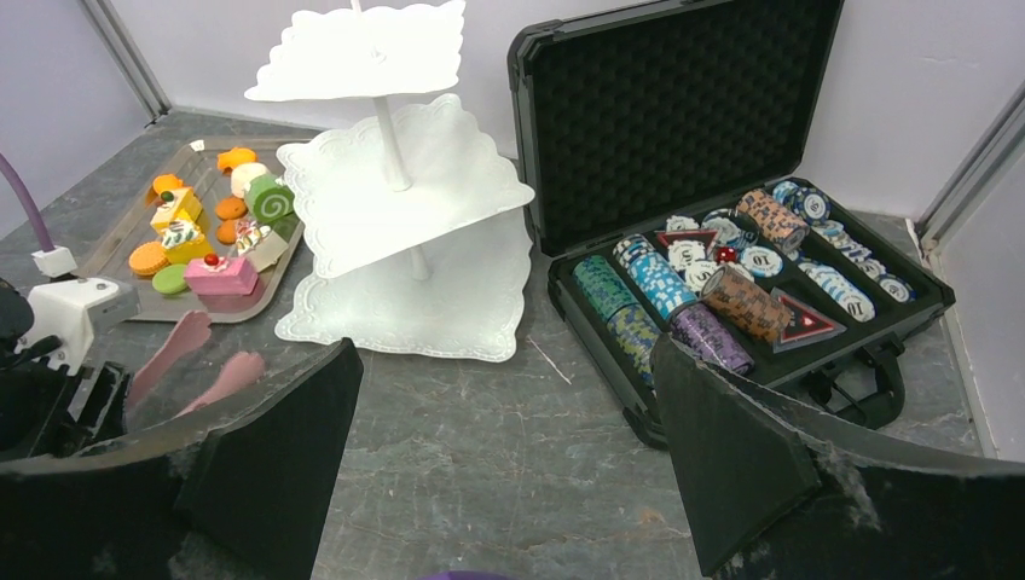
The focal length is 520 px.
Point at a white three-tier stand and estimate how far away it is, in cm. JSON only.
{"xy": [407, 187], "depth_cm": 48.7}
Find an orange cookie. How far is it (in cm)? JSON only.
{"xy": [148, 259], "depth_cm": 61.2}
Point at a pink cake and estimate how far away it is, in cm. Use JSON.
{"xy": [219, 277], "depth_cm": 56.3}
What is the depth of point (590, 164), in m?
0.490
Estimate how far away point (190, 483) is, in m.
0.071
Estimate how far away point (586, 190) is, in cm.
50.5
